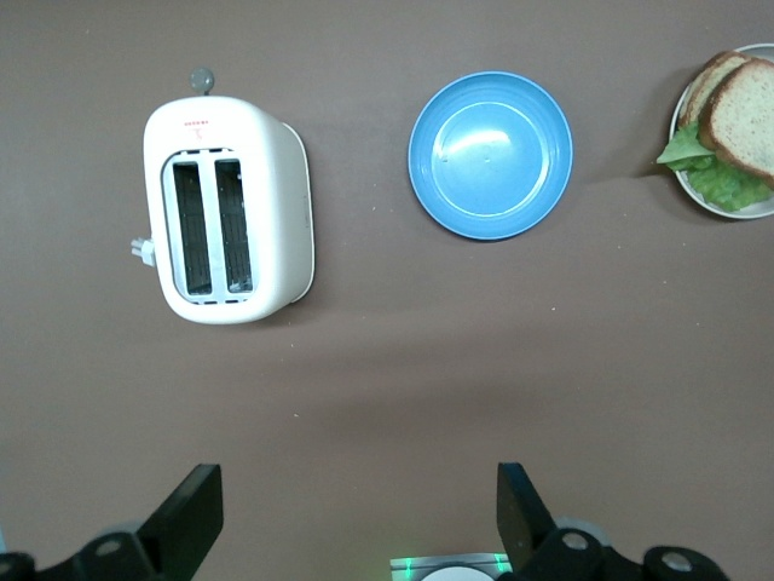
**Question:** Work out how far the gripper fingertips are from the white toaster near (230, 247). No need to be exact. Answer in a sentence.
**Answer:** Distance from the claw tips to the white toaster near (230, 247) is estimated at 36cm.

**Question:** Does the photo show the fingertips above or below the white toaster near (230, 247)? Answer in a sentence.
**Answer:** The fingertips appear below the white toaster near (230, 247) in the photo.

